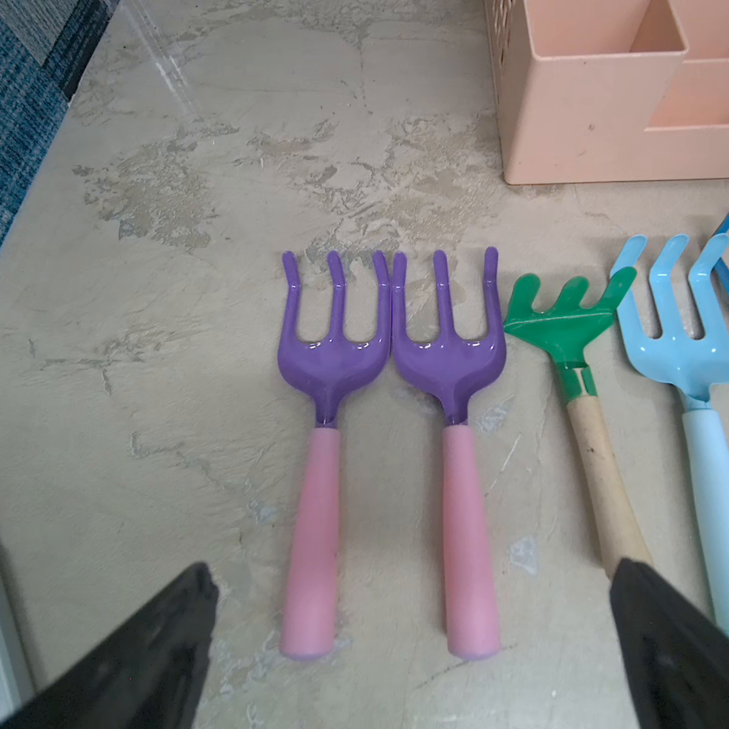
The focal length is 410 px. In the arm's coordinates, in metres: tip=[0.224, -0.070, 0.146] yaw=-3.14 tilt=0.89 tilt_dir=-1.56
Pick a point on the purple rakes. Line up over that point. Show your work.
Purple rakes: at (392, 341)
Going straight down, the gripper lands at: (424, 564)
Error right in the image ≈ -0.020 m
Error up in the image ≈ 0.122 m
Image right, in the arm's axes = (cos(yaw), sin(yaw)) = (cos(-3.14), sin(-3.14)) = (-1.000, -0.002)
Image up, in the arm's axes = (-sin(yaw), cos(yaw)) = (0.002, -1.000)
Move = error right × image right + error up × image up = -0.020 × (-1.000, -0.002) + 0.122 × (0.002, -1.000) = (0.020, -0.122) m
Target = tip + move = (0.224, -0.070) + (0.020, -0.122) = (0.244, -0.192) m
Distance to move = √(0.020² + (-0.122)²) = 0.124 m
Lined up before moving (within 0.02 m)? 0.124 ≥ 0.02, so no
